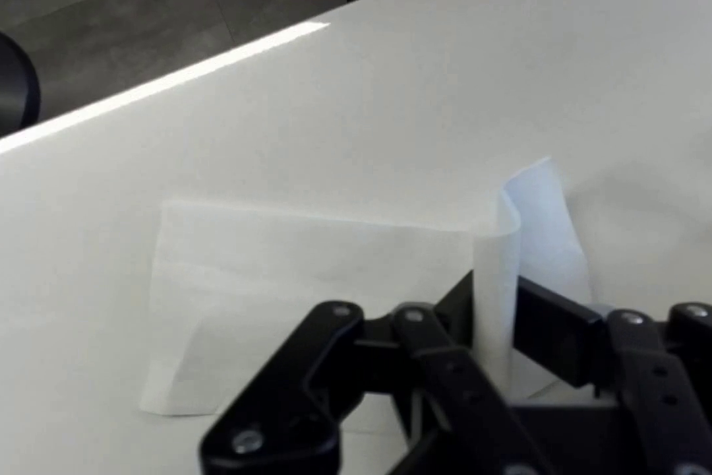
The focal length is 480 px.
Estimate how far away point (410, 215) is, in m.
0.19
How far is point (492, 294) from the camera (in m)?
0.14
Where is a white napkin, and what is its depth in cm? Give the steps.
Pixel: (249, 262)
Edge pixels: (150, 322), (587, 271)
Size in pixels = √((587 − 150)² + (322 − 271)²) = 440 px
True size ≈ 17.3 cm
Depth = focal length × true size ÷ size in pixels = 480 × 17.3 ÷ 440 = 18.9 cm
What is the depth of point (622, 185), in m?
0.19
